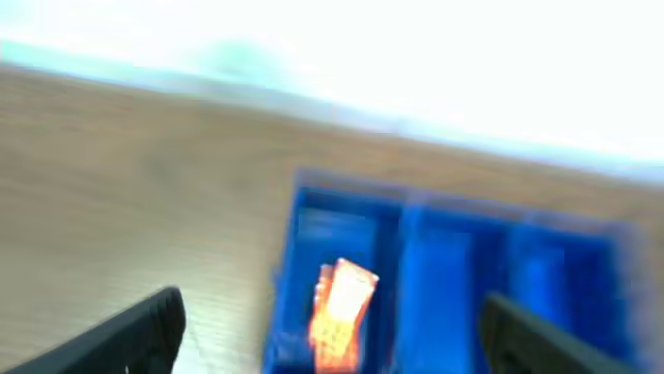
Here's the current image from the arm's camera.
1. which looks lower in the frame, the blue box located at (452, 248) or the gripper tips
The gripper tips
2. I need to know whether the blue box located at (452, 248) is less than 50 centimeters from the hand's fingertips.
Yes
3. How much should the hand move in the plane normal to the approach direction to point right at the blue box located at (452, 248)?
Right 11.9 centimeters, down 13.8 centimeters
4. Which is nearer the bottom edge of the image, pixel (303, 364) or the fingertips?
Pixel (303, 364)
